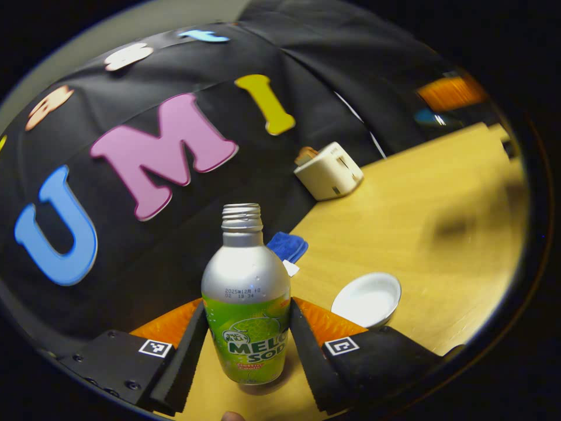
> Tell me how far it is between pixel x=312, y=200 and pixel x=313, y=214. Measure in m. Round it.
0.08 m
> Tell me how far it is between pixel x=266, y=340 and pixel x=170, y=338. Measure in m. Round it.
0.06 m
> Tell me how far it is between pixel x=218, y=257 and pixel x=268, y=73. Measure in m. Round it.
0.86 m
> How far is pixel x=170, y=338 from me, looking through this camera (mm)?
63 mm
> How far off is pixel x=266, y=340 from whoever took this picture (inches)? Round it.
4 in
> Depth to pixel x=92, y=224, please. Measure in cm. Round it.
29 cm
